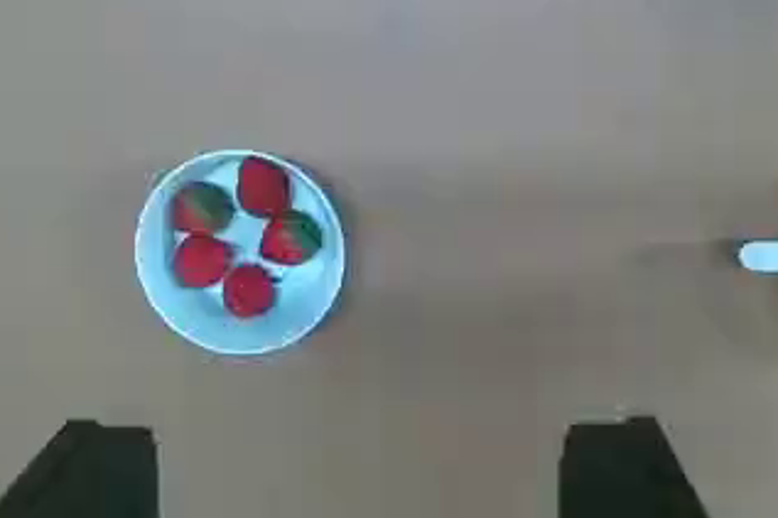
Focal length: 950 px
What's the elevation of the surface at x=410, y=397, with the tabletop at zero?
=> Measured up from the tabletop, the surface at x=410, y=397 is at 0 millimetres.
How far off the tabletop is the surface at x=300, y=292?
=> Measured up from the tabletop, the surface at x=300, y=292 is at 19 millimetres.
